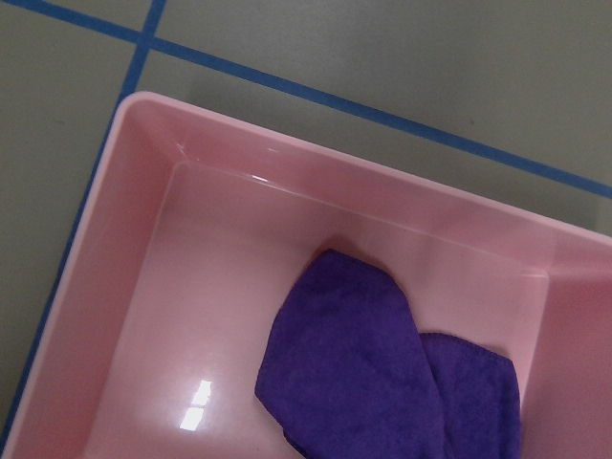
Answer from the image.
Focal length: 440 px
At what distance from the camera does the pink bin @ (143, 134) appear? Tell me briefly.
The camera is 25.4 centimetres from the pink bin @ (143, 134).
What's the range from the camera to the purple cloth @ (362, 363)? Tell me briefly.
The purple cloth @ (362, 363) sits about 31.7 centimetres away.
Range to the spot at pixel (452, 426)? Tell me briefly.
Roughly 31.9 centimetres.
